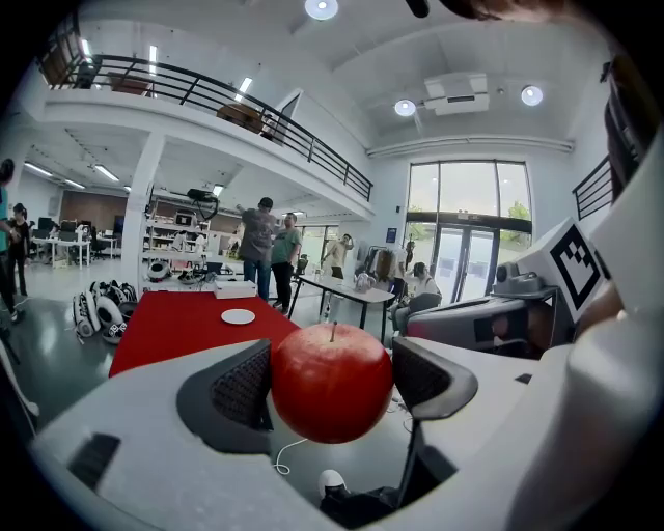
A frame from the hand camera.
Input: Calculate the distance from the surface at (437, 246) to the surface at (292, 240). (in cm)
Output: 385.5
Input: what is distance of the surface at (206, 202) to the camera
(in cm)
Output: 180.3
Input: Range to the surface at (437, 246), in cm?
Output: 390.9
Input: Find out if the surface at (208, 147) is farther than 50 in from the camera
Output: Yes.
